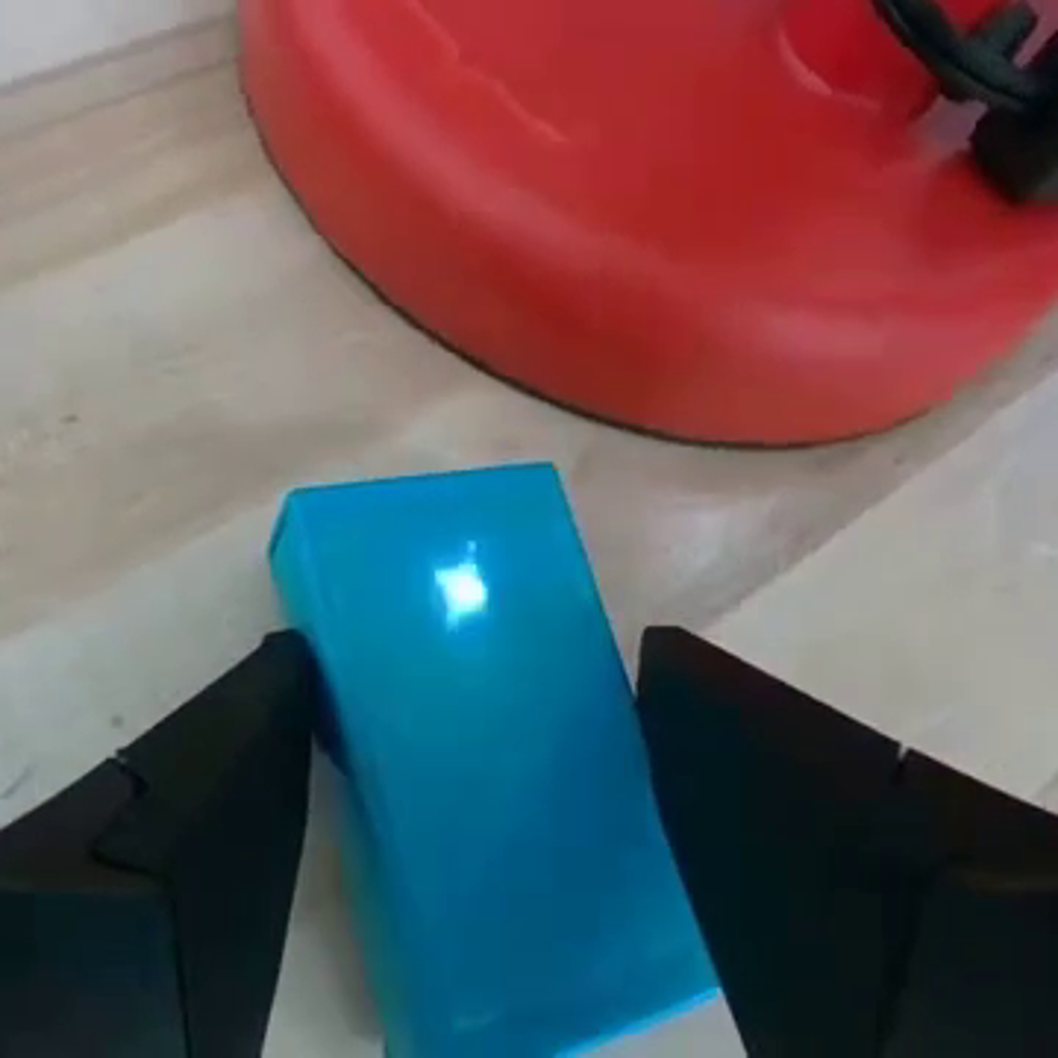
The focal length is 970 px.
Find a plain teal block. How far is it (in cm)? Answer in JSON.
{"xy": [533, 944], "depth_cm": 8.5}
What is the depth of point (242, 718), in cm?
8.3
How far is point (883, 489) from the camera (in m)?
0.125
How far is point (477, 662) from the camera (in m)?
0.091
